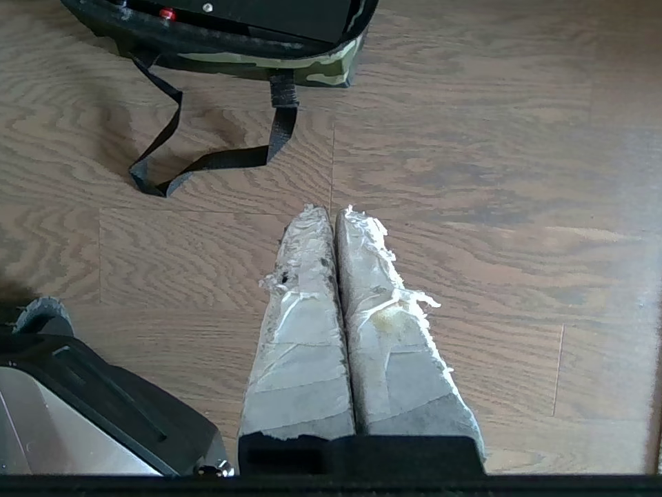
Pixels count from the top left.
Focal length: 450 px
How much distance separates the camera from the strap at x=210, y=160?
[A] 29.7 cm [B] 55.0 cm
[B] 55.0 cm
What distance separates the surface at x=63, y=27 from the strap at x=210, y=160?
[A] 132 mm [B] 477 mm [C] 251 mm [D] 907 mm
[C] 251 mm
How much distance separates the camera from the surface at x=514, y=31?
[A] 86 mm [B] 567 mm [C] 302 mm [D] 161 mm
[B] 567 mm
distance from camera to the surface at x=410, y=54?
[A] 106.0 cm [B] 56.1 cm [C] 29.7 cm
[B] 56.1 cm
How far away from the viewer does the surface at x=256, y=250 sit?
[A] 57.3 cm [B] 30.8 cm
[A] 57.3 cm
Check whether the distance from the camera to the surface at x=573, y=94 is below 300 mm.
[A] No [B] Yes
[A] No
